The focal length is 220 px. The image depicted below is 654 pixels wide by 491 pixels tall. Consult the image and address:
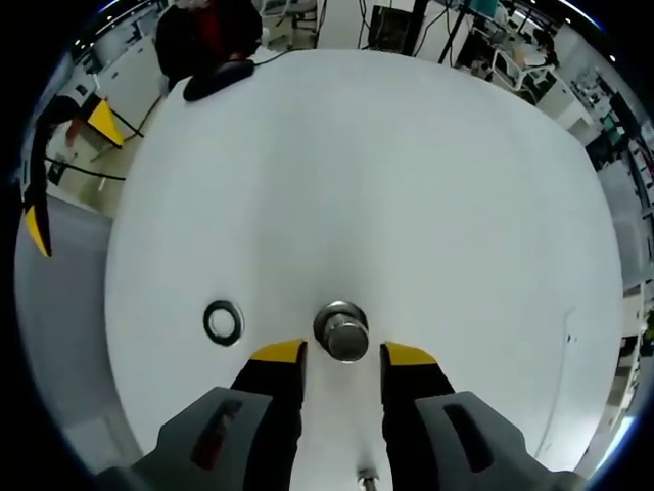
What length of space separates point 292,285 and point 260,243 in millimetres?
41

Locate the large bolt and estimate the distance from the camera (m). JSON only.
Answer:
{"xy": [341, 332], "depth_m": 0.083}

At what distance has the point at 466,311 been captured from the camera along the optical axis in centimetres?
15.1

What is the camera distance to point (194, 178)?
17.2 centimetres

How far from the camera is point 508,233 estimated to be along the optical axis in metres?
0.170

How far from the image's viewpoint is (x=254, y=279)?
0.498 feet

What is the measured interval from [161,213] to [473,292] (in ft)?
0.973

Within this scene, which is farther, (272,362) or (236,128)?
(236,128)

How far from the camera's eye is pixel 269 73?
21.7 cm

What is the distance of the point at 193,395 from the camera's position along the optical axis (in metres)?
0.124

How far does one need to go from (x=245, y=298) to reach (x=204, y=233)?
0.217 ft

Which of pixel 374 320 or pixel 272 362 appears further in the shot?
pixel 374 320

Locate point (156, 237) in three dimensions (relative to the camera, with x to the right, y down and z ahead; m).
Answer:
(-0.170, -0.012, 0.156)

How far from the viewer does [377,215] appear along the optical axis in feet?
0.549

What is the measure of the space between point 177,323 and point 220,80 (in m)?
0.296

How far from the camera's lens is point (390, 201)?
171 millimetres

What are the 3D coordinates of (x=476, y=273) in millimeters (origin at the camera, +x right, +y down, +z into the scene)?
(123, 20, 159)
